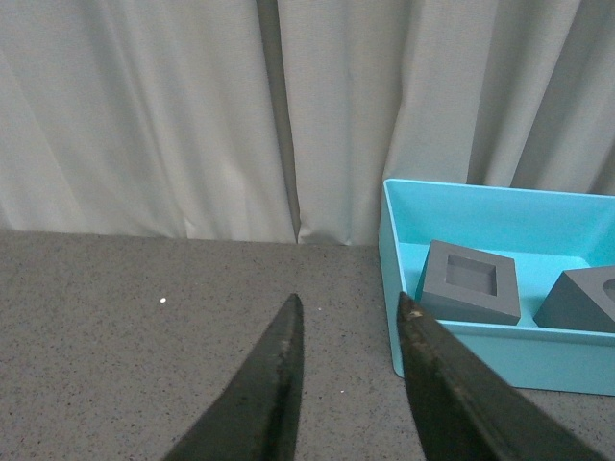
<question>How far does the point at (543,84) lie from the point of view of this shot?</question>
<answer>42.0 cm</answer>
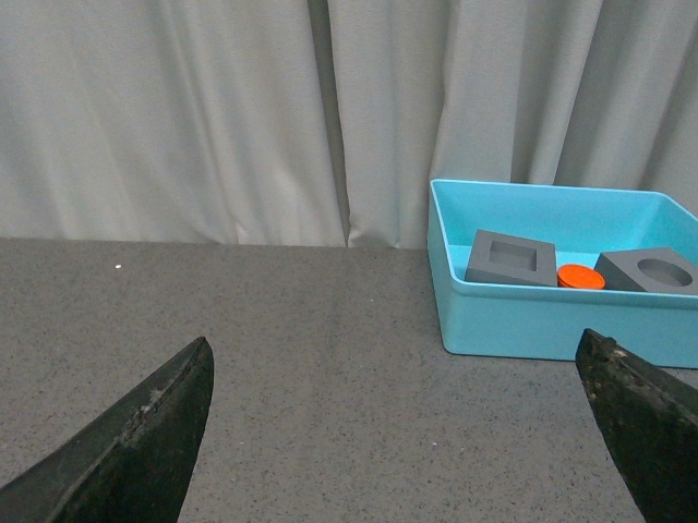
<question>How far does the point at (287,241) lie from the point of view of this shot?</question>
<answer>64.9 cm</answer>
